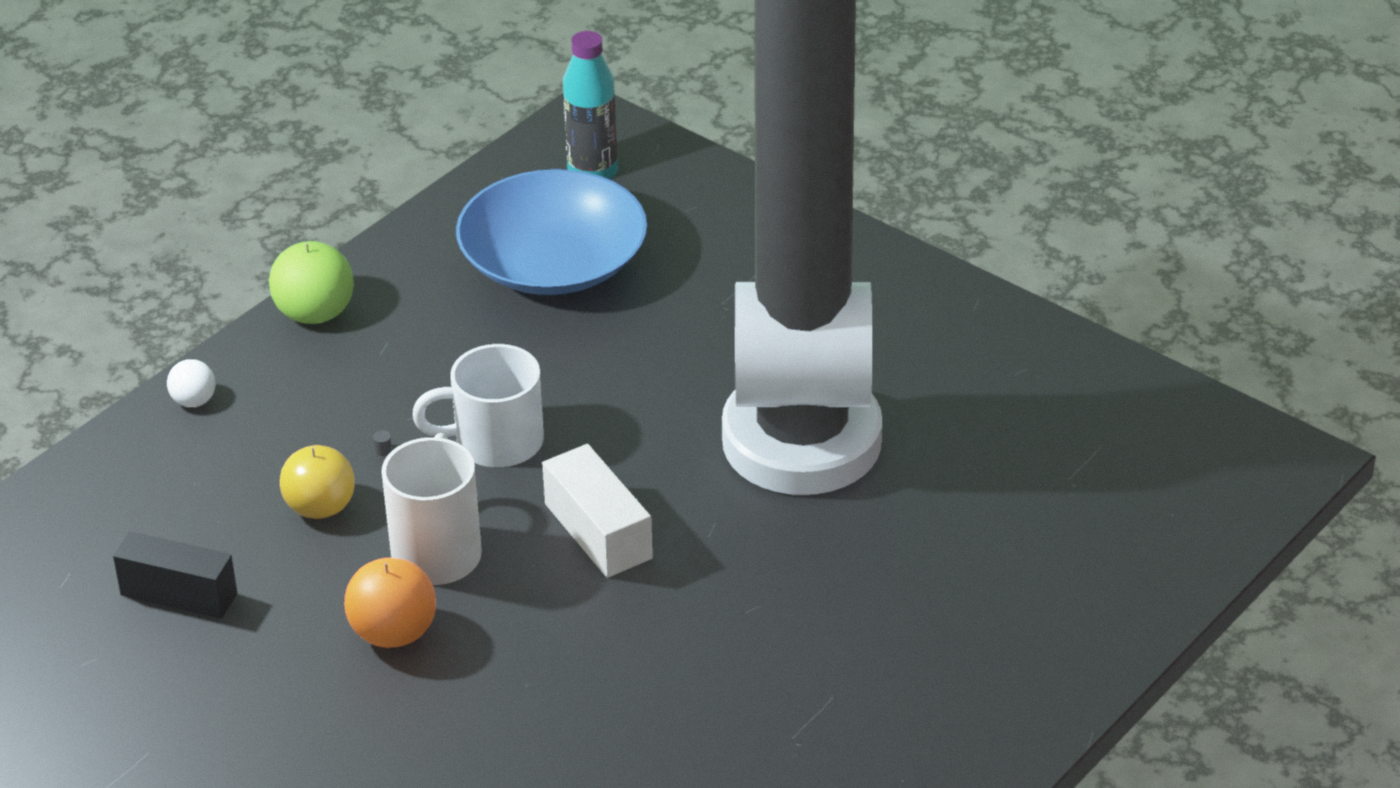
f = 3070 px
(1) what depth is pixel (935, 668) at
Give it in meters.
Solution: roughly 2.53 meters
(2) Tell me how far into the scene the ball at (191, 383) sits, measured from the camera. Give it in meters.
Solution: roughly 2.76 meters
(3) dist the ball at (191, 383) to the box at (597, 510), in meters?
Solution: roughly 0.42 meters
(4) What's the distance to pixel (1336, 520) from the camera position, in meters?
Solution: roughly 3.66 meters
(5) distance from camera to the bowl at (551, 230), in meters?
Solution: roughly 2.97 meters
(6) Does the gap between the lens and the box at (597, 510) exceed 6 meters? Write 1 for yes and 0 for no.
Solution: 0
